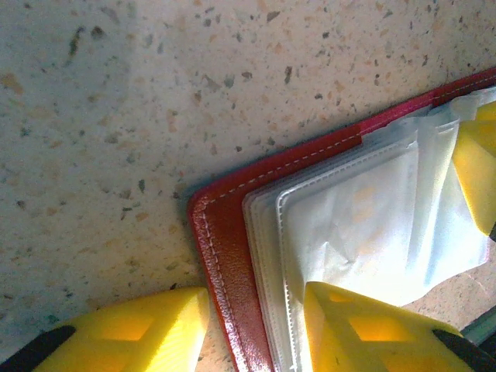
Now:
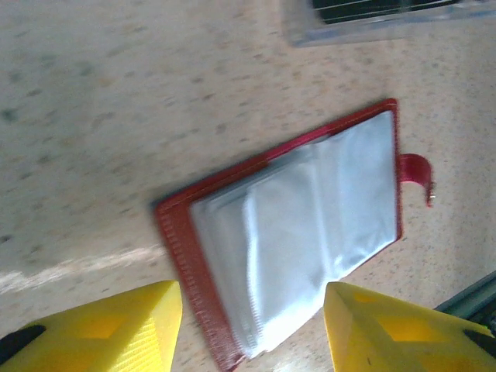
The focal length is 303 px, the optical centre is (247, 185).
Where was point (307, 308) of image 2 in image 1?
hidden
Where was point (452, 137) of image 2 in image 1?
out of view
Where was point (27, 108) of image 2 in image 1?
out of view
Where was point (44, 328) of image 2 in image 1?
on the gripper
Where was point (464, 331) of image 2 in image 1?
on the gripper
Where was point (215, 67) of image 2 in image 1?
out of view
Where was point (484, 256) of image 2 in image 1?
out of view
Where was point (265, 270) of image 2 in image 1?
hidden
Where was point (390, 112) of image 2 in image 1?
out of view
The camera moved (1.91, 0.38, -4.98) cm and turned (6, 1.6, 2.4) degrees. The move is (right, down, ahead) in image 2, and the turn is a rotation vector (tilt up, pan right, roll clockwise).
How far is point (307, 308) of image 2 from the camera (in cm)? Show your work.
In image 1: hidden, so can't triangulate
Depth ≈ 17.3 cm
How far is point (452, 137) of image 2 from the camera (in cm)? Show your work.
In image 1: out of view, so can't triangulate
Depth ≈ 24.3 cm
